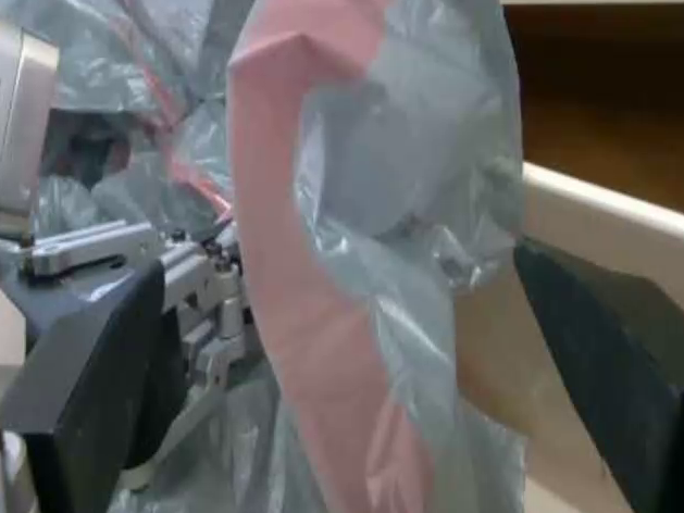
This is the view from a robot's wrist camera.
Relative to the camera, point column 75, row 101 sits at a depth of 23.7 inches.
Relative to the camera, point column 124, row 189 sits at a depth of 21.9 inches.
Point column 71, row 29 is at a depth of 24.5 inches.
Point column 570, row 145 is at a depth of 24.3 inches.
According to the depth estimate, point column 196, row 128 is 23.4 inches from the camera.
